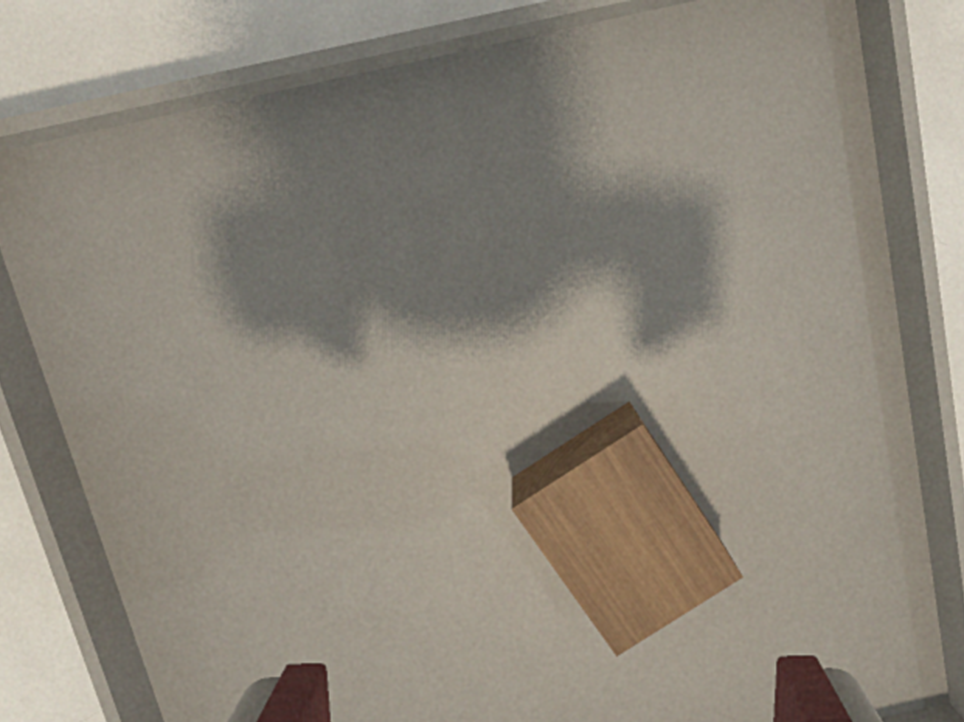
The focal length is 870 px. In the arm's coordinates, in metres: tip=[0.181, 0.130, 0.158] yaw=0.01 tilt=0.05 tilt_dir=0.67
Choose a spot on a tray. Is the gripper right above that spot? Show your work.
Tray: pixel (446, 317)
Going straight down, the gripper lands at: (537, 492)
Error right in the image ≈ -0.027 m
Error up in the image ≈ 0.049 m
Image right, in the arm's axes = (cos(yaw), sin(yaw)) = (cos(0.01), sin(0.01)) = (1.000, 0.010)
Image up, in the arm's axes = (-sin(yaw), cos(yaw)) = (-0.010, 1.000)
Move = error right × image right + error up × image up = -0.027 × (1.000, 0.010) + 0.049 × (-0.010, 1.000) = (-0.027, 0.049) m
New position = tip + move = (0.181, 0.130) + (-0.027, 0.049) = (0.154, 0.179) m
Length of the move = √((-0.027)² + 0.049²) = 0.056 m
Lined up (within 0.02 m)? 0.056 ≥ 0.02, so no
